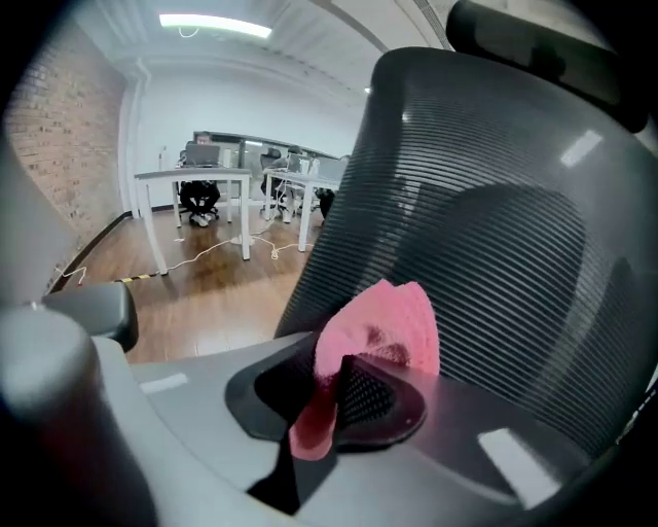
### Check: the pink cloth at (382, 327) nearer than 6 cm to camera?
nope

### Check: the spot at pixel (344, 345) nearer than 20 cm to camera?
yep

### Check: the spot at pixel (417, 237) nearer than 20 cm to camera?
yep

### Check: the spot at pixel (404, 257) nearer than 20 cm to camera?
yep

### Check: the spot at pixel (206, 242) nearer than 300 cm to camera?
yep

